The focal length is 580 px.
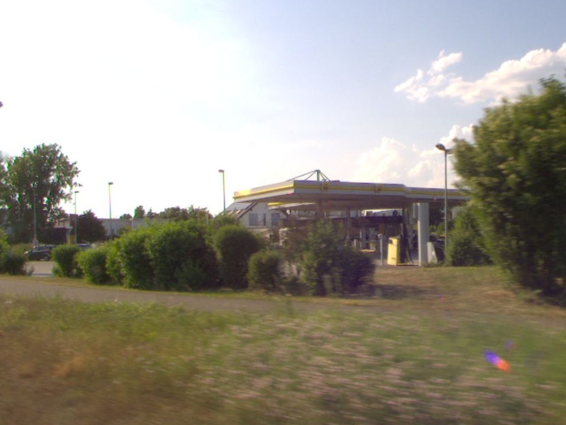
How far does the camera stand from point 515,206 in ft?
33.4

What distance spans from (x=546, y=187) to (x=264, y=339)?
19.7 feet

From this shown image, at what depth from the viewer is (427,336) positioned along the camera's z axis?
535 centimetres

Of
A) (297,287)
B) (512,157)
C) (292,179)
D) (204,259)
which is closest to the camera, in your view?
(512,157)

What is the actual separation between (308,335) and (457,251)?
17.2 m

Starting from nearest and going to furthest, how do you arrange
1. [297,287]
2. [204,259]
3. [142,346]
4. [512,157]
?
[142,346], [512,157], [297,287], [204,259]

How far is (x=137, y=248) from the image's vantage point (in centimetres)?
1748

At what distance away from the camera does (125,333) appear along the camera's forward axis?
8.63 metres

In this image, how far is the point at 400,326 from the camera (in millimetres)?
6174

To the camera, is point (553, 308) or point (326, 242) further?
point (326, 242)

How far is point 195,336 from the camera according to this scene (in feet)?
24.9

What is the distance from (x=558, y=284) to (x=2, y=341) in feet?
30.3

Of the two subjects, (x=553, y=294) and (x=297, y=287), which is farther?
(x=297, y=287)

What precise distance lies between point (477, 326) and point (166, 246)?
12.0m

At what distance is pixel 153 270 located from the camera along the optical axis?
17578 millimetres

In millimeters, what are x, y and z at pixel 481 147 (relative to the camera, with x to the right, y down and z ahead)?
(3670, -1158, 10312)

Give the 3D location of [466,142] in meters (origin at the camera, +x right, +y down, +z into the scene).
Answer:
(3.93, -1.45, 12.00)

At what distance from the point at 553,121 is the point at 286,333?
7.04 m

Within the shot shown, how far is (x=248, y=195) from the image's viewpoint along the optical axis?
52.3 meters

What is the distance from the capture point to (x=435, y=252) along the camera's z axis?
24690 millimetres

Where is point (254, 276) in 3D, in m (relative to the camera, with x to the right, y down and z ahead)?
(-0.68, 1.55, 14.60)

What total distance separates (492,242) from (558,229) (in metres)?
1.50

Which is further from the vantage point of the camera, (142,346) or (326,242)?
(326,242)
